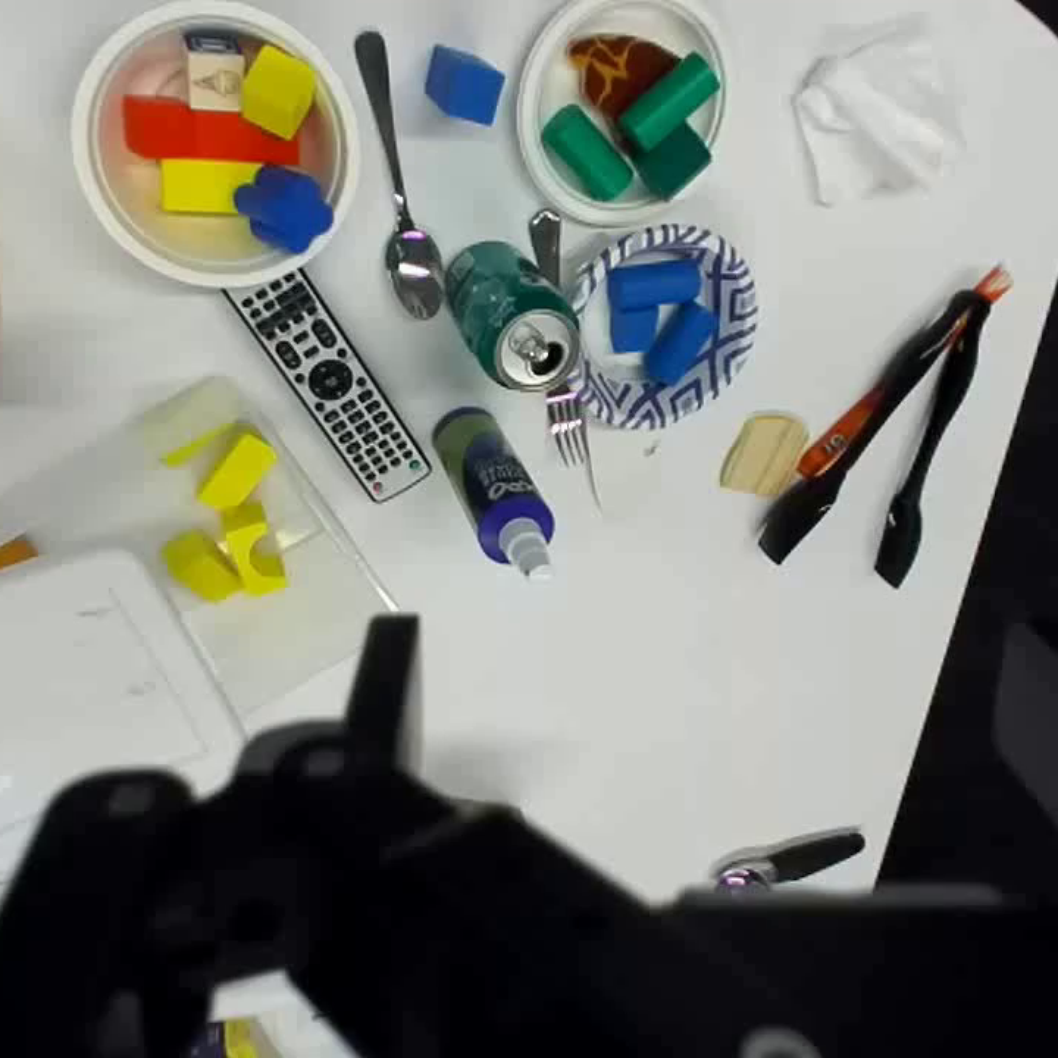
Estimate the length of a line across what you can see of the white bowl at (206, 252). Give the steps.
True size ≈ 15.3 cm
Edges: (72, 144), (357, 144)
Size in the image = 357 − 72 = 285 px
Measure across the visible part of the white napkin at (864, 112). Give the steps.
True size ≈ 11.2 cm
Edges: (800, 126), (951, 94)
Size in the image = √((951 − 800)² + (126 − 94)²) = 154 px
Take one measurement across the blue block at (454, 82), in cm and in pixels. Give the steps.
True size ≈ 4.6 cm
Edges: (427, 75), (500, 96)
Size in the image = √((500 − 427)² + (96 − 75)²) = 76 px
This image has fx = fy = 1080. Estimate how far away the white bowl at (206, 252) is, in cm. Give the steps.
Depth = focal length × true size / size in the image = 1080 × 15.3 / 285 = 58.0 cm
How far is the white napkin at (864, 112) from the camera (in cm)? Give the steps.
Depth = focal length × true size / size in the image = 1080 × 11.2 / 154 = 78.5 cm
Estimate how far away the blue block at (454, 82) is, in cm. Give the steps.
Depth = focal length × true size / size in the image = 1080 × 4.6 / 76 = 65.4 cm
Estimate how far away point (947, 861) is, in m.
2.501
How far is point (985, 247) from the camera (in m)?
0.836
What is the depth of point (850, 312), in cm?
83.3
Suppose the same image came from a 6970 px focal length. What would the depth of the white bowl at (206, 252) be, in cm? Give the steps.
Depth = focal length × true size / size in the image = 6970 × 15.3 / 285 = 374.2 cm
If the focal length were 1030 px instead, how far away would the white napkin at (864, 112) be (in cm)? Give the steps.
Depth = focal length × true size / size in the image = 1030 × 11.2 / 154 = 74.9 cm
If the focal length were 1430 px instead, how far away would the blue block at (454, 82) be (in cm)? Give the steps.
Depth = focal length × true size / size in the image = 1430 × 4.6 / 76 = 86.6 cm
